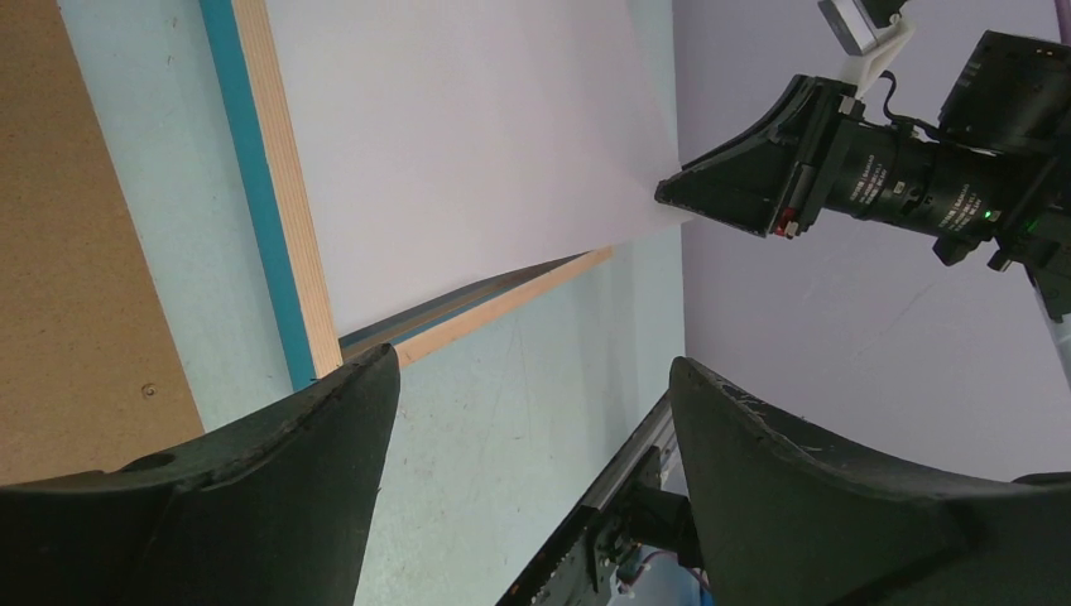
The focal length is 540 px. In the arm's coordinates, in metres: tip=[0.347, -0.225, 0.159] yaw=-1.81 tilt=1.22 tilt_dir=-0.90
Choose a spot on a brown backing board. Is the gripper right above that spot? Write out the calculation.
Brown backing board: at (99, 409)
Where the gripper would land: (230, 340)
Offset right in the image ≈ -0.048 m
Offset up in the image ≈ -0.020 m
Image right, in the arm's axes = (cos(yaw), sin(yaw)) = (cos(-1.81), sin(-1.81)) = (-0.237, -0.972)
Image up, in the arm's axes = (-sin(yaw), cos(yaw)) = (0.972, -0.237)
Move = offset right × image right + offset up × image up = -0.048 × (-0.237, -0.972) + (-0.020) × (0.972, -0.237) = (-0.008, 0.051) m
Goal = tip + move = (0.347, -0.225) + (-0.008, 0.051) = (0.339, -0.174) m
Length of the move = √((-0.008)² + 0.051²) = 0.052 m
Lined up (within 0.02 m)? 0.052 ≥ 0.02, so no
